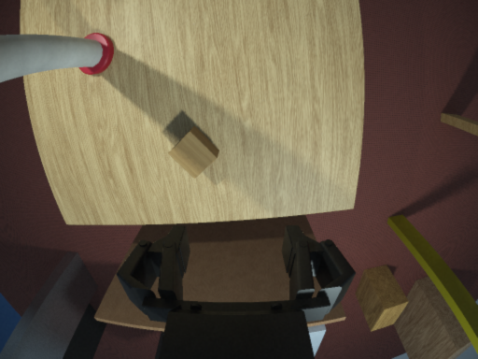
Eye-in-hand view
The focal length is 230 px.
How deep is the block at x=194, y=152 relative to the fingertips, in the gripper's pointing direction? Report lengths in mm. It's 284 mm.
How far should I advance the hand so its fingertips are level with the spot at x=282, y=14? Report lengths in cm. It's 34 cm.
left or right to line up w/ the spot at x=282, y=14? Pretty sure it's right.
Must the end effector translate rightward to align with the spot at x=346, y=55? Yep
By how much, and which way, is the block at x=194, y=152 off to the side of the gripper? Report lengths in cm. 8 cm to the left to line up with the block at x=194, y=152.
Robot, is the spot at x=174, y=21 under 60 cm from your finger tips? Yep
